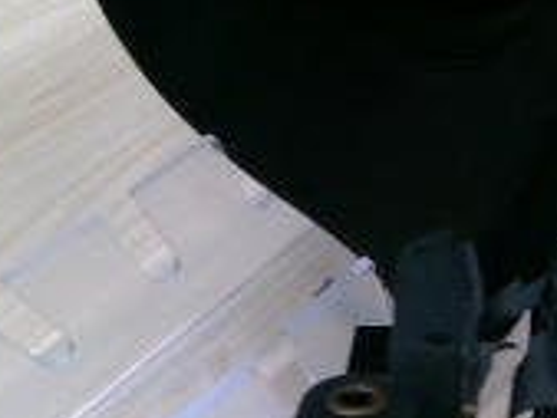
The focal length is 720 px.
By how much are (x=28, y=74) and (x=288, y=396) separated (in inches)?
9.27

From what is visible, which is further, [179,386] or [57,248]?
[179,386]

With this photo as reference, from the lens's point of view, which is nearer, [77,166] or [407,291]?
[407,291]

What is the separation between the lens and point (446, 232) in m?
0.116

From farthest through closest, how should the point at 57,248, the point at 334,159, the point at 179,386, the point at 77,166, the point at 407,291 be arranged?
the point at 77,166, the point at 179,386, the point at 57,248, the point at 334,159, the point at 407,291

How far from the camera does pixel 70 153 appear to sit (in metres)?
0.324

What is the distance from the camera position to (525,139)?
0.295 ft

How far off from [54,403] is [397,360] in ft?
0.587

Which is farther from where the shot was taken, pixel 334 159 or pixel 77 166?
pixel 77 166

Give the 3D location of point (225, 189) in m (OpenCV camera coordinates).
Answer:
(-0.015, -0.006, 0.230)

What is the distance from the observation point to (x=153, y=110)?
33.2cm

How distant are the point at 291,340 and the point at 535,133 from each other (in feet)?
0.334

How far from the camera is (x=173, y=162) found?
21.2cm

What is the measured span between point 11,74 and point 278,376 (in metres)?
0.242

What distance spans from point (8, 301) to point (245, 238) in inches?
3.67

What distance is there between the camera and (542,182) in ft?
0.289

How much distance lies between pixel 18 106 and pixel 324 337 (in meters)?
0.221

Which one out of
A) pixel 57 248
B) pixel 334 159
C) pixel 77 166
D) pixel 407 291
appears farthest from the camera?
pixel 77 166

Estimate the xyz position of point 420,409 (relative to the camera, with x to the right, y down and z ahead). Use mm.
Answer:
(15, 22, 75)

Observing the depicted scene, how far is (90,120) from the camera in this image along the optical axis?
1.101 feet

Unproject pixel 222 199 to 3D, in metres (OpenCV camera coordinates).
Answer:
(-0.016, -0.003, 0.231)

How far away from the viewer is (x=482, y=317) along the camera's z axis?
0.309 feet

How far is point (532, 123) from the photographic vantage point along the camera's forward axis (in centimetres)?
8.8
